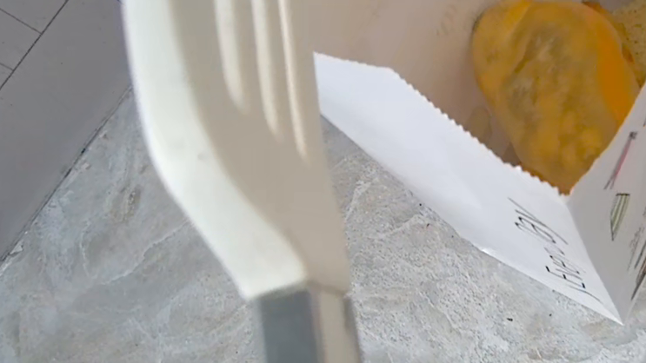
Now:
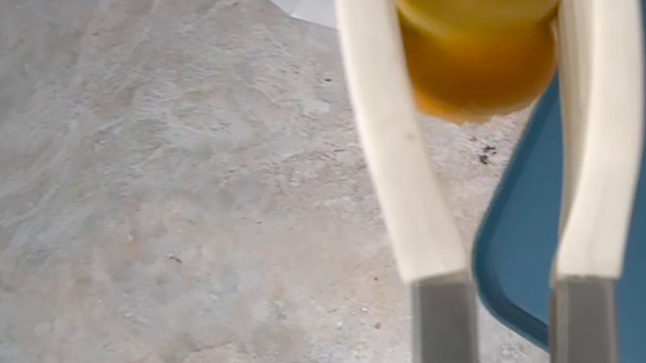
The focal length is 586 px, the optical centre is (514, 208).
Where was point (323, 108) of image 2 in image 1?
[501, 346]
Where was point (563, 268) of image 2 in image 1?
moved
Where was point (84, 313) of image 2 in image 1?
out of view
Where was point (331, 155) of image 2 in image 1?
out of view
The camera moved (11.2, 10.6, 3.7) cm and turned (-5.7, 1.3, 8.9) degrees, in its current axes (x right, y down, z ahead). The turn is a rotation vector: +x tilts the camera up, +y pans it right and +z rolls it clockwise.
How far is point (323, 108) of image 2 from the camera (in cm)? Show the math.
In image 1: (501, 346)
Lens distortion: small, but non-square pixels can throw off triangulation
Depth by eye ≈ 36.3 cm
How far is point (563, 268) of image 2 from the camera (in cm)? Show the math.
In image 1: it moved, so can't triangulate
Depth by eye ≈ 6.5 cm
